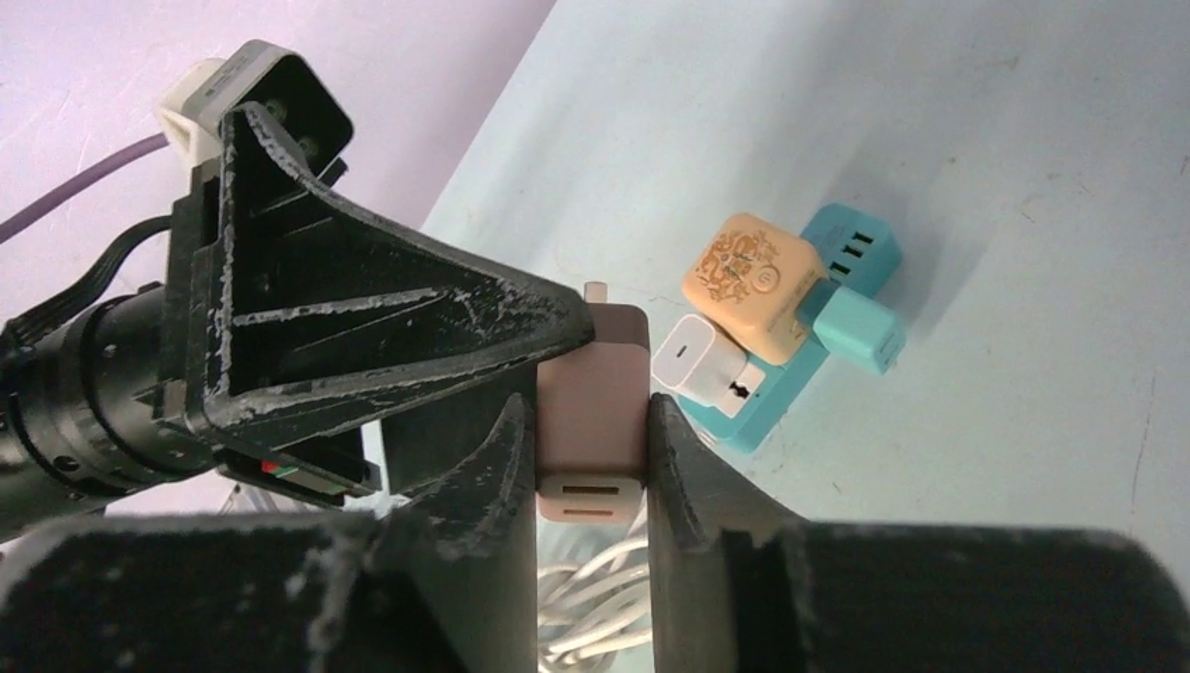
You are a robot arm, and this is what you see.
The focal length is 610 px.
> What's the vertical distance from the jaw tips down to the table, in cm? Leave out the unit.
23.2
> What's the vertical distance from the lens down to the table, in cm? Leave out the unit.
34.6
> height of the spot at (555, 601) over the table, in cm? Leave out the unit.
3.0
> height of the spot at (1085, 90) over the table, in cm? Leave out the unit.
0.0
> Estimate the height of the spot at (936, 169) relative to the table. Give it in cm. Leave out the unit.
0.0
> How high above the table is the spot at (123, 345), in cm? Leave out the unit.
30.1
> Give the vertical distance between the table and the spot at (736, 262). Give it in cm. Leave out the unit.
9.2
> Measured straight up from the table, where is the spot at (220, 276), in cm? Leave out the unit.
30.1
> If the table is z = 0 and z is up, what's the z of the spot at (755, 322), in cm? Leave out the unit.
8.9
